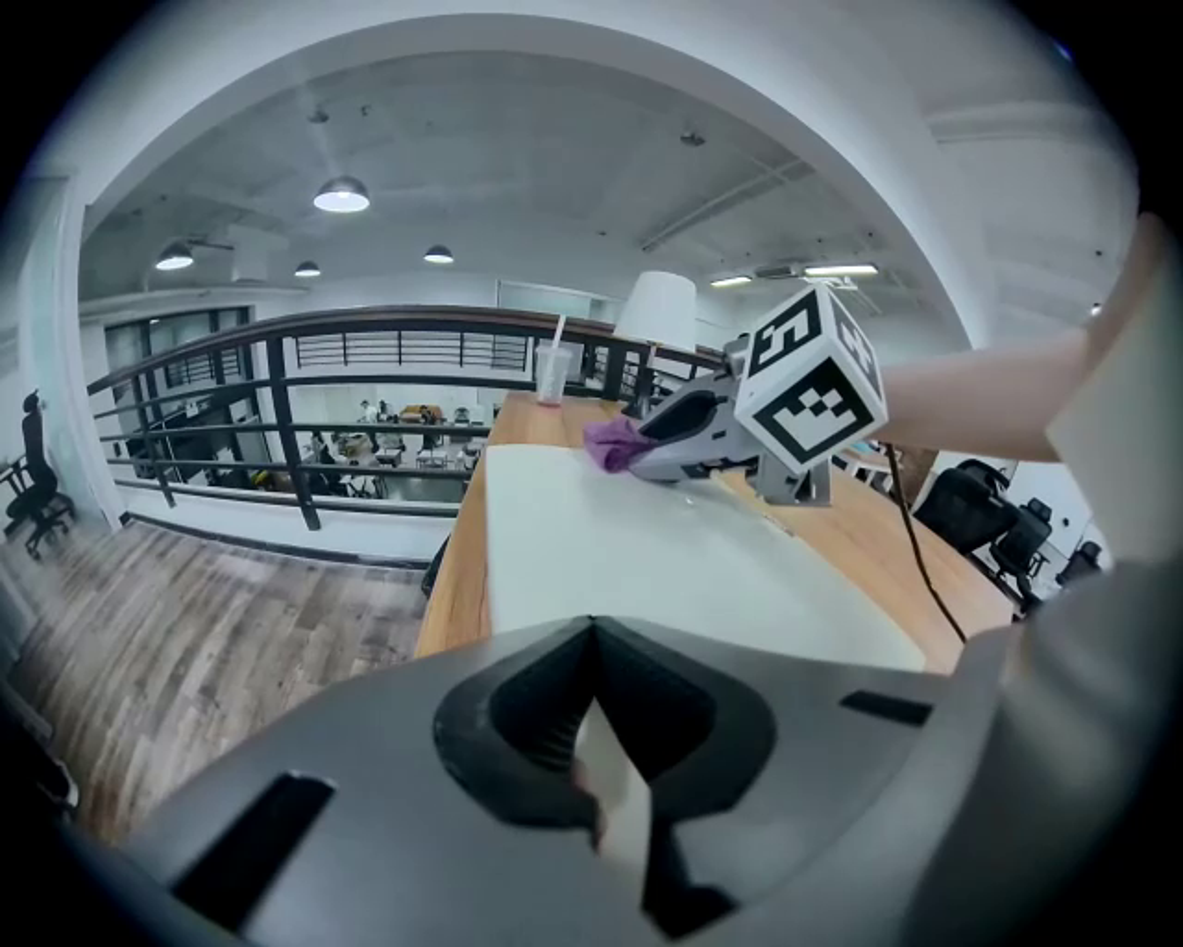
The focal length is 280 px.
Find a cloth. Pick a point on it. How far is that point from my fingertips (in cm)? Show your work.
Where the fingertips would meet: pixel (608, 602), depth ≈ 11.0 cm
Cloth: pixel (614, 442), depth ≈ 25.4 cm
Ahead = object depth - fingertip depth = 25.4 - 11.0 = 14.4 cm
Right of the fingertips ≈ 1.5 cm
Down from the fingertips ≈ -8.2 cm
Straight-line distance = √(ahead² + right² + down²) = √(14.4² + 1.5² + (-8.2)²) = 16.6 cm
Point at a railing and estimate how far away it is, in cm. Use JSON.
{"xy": [352, 341], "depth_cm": 461.9}
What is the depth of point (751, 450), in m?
0.159
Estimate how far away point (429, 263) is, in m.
4.184
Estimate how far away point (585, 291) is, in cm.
510.8
